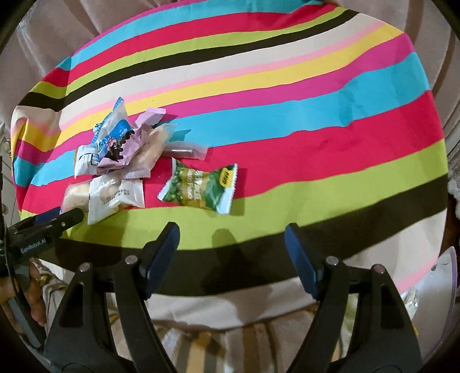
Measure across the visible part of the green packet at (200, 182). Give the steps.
Physical size ≈ 5.8 cm
Edge pixels: (171, 176), (234, 190)
Size in pixels = √((234 − 171)² + (190 − 176)²) = 65 px
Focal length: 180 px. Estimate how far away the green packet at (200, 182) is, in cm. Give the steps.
Distance from the camera = focal length × physical size ÷ size in pixels = 180 × 5.8 ÷ 65 = 16.1 cm
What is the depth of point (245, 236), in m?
0.146
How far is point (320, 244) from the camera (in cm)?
13.4
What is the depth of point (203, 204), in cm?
15.4
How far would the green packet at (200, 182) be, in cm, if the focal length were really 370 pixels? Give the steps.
Distance from the camera = focal length × physical size ÷ size in pixels = 370 × 5.8 ÷ 65 = 33.0 cm
